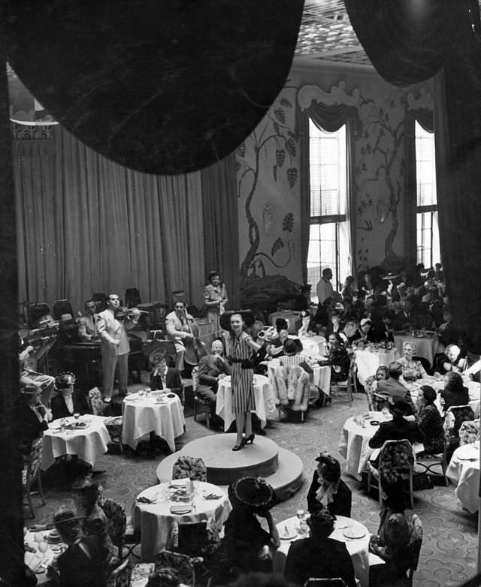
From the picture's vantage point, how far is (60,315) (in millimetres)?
5199

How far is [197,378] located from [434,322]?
2726 millimetres

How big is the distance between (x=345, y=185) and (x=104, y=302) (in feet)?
10.3

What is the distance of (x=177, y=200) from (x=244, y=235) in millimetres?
1130

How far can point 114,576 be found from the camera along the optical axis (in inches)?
195

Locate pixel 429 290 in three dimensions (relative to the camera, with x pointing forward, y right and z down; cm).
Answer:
(676, 167, -2)

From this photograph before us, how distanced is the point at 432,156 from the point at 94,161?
298 cm

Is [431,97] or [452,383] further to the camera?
[452,383]

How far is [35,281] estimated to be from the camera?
485cm

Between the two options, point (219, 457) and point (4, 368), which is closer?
point (4, 368)

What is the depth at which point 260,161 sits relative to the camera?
6438 mm

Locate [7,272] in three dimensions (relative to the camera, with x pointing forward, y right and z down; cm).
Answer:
(457, -139, -12)

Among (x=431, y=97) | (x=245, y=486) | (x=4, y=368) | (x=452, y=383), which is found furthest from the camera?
(x=452, y=383)

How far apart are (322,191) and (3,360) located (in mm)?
3767

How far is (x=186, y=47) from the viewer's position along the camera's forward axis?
5152 mm

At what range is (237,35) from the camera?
5352mm

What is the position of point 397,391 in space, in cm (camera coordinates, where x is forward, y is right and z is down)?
(802, 164, 102)

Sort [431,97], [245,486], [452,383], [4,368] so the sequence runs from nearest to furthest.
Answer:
[4,368]
[245,486]
[431,97]
[452,383]

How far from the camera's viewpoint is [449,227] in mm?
6578

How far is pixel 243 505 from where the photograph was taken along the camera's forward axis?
17.7ft

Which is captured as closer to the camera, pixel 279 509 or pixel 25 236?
pixel 25 236

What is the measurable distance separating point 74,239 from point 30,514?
74.3 inches

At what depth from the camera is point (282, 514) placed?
7172mm
